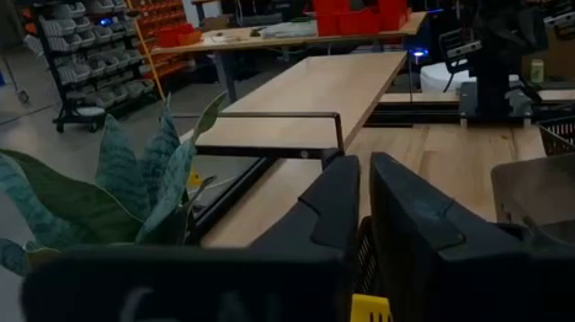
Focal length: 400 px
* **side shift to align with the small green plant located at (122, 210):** Left by 5.8 inches
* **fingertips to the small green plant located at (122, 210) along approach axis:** 4.8 inches
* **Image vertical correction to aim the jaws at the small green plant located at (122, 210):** Down
